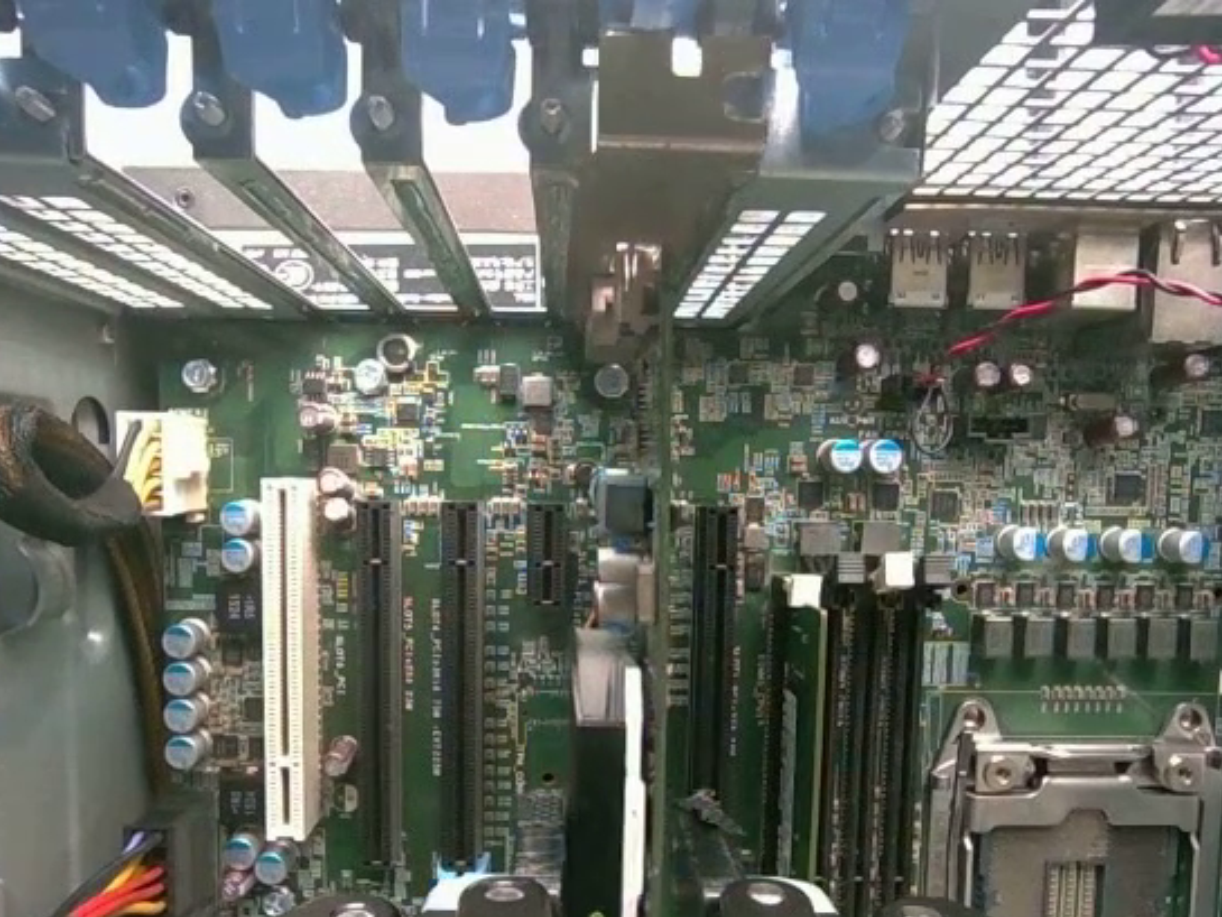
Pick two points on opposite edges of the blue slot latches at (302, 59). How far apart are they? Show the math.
True size ≈ 1.3 cm
Edge pixels: (223, 59), (346, 59)
Size in the image = 346 - 223 = 123 px
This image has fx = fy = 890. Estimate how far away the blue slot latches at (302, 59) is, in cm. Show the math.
Distance from the camera = focal length × true size / size in the image = 890 × 1.3 / 123 = 9.4 cm
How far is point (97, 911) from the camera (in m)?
0.18
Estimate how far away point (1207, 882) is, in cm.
22.5
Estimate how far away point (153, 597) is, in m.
0.21
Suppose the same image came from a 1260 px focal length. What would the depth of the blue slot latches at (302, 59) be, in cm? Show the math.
Distance from the camera = focal length × true size / size in the image = 1260 × 1.3 / 123 = 13.3 cm
